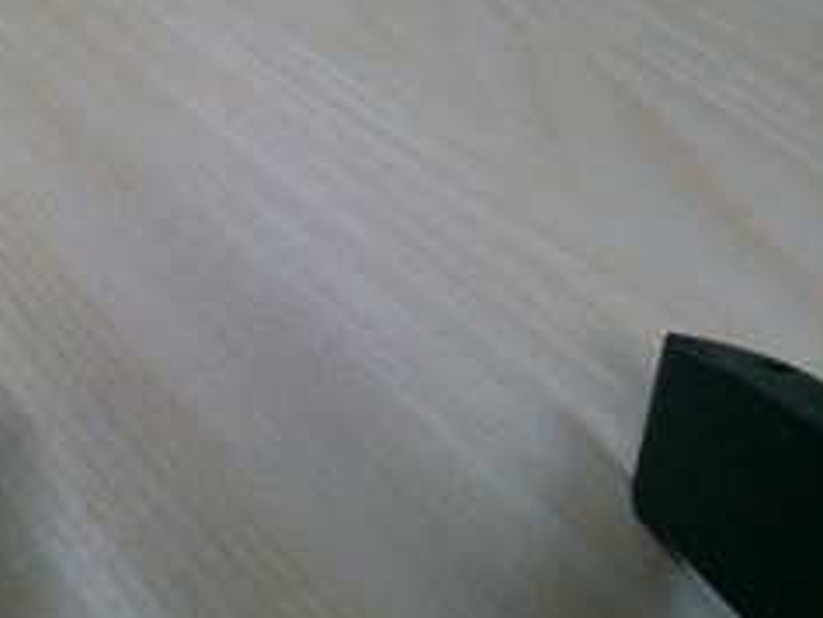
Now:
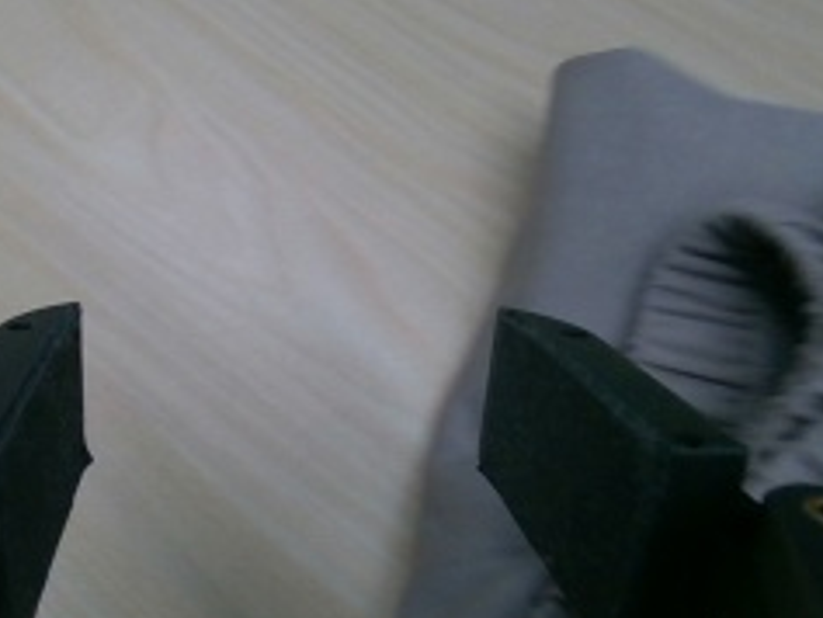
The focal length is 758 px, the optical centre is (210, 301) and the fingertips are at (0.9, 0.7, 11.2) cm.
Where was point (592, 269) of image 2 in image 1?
out of view
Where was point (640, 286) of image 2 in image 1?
out of view
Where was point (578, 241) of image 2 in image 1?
out of view
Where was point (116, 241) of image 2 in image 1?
[303, 96]
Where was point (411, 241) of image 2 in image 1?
[762, 121]
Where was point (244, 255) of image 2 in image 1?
[501, 126]
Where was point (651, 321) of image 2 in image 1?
out of view
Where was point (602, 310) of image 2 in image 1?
out of view
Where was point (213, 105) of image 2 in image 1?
out of view
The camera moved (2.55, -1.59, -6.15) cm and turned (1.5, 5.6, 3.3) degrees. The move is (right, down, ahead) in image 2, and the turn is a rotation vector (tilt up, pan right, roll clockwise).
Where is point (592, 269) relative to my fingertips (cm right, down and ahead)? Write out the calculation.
In image 1: out of view, so can't triangulate
Estimated depth ≈ 16.1 cm
Right of the camera = (x - centre x) * depth / focal length = (592 - 210) * 16.1 / 758 = 8.1 cm
Down from the camera = (y - centre y) * depth / focal length = (269 - 301) * 16.1 / 758 = -0.7 cm
Offset = (right, down, depth) - fingertips = (8.1, -0.7, 16.1) - (0.9, 0.7, 11.2) = (7.2, -1.4, 4.9) cm
If I closed now, would that point be between the fingertips? no
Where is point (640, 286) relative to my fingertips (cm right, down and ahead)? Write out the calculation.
In image 1: out of view, so can't triangulate
Estimated depth ≈ 15.4 cm
Right of the camera = (x - centre x) * depth / focal length = (640 - 210) * 15.4 / 758 = 8.7 cm
Down from the camera = (y - centre y) * depth / focal length = (286 - 301) * 15.4 / 758 = -0.3 cm
Offset = (right, down, depth) - fingertips = (8.7, -0.3, 15.4) - (0.9, 0.7, 11.2) = (7.8, -1.0, 4.2) cm
If I closed now, would that point be between the fingertips? no
